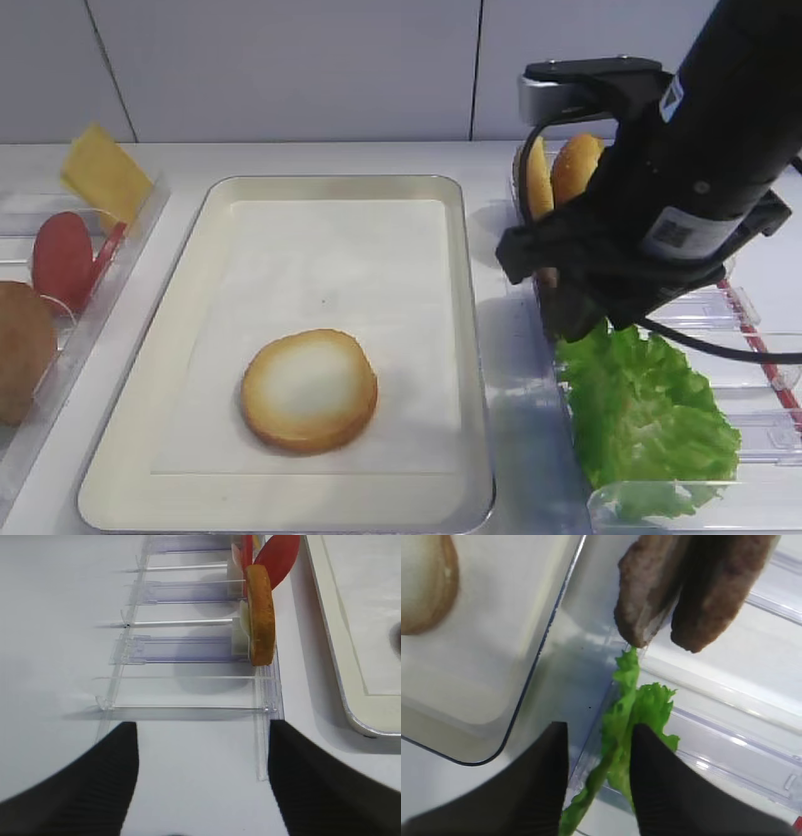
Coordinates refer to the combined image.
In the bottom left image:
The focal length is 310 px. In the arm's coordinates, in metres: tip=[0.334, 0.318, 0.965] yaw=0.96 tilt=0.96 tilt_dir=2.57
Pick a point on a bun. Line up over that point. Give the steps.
Bun: at (260, 614)
Going straight down, the gripper lands at: (213, 818)
Gap right in the picture ≈ 0.050 m
Gap up in the picture ≈ 0.153 m
Picture right, in the arm's axes = (cos(yaw), sin(yaw)) = (cos(0.96), sin(0.96)) = (0.574, 0.819)
Picture up, in the arm's axes = (-sin(yaw), cos(yaw)) = (-0.819, 0.574)
Move = gap right × picture right + gap up × picture up = 0.050 × (0.574, 0.819) + 0.153 × (-0.819, 0.574) = (-0.097, 0.129) m
Goal = tip + move = (0.334, 0.318) + (-0.097, 0.129) = (0.237, 0.447) m
Length of the move = √((-0.097)² + 0.129²) = 0.161 m
Already lined up (within 0.02 m)? 0.161 ≥ 0.02, so no
